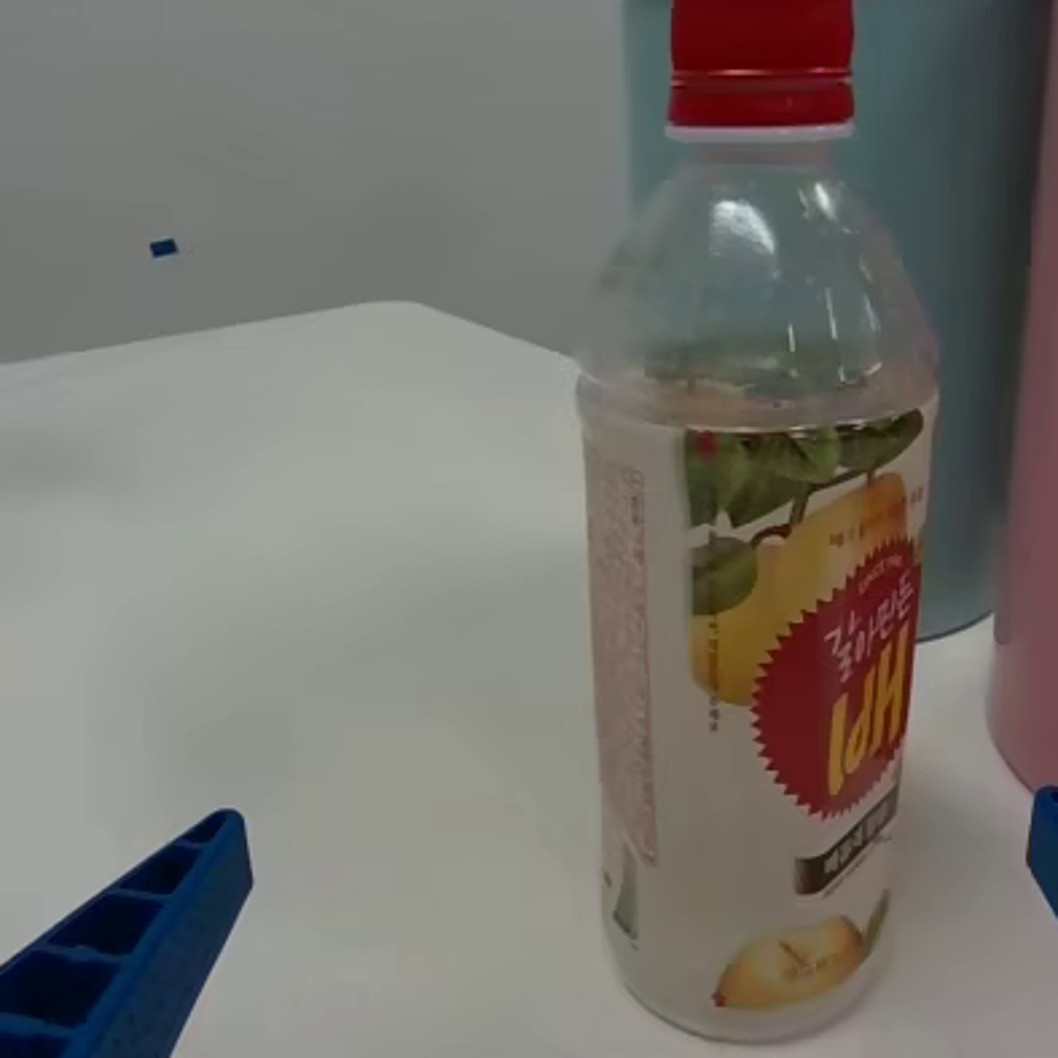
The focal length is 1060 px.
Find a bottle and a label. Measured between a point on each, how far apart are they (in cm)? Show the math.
Bottle: at (758, 396), depth ≈ 16.9 cm
Label: at (753, 645), depth ≈ 18.8 cm
Difference in the image plane ≈ 4.2 cm
Depth difference = 18.8 - 16.9 = 1.9 cm
Distance = sqrt(difference in the image plane^2 + depth difference^2) = sqrt(4.2^2 + 1.9^2) = 4.6 cm
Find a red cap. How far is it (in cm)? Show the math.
Pixel: (731, 49)
Opposite edges: (672, 52), (852, 52)
Apparent size = 852 - 672 = 180 px
Physical size ≈ 2.9 cm
Depth = focal length * physical size / apparent size = 1060 * 2.9 / 180 = 17.1 cm
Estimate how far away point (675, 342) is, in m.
0.171
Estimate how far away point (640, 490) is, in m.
0.183
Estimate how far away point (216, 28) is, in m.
1.240
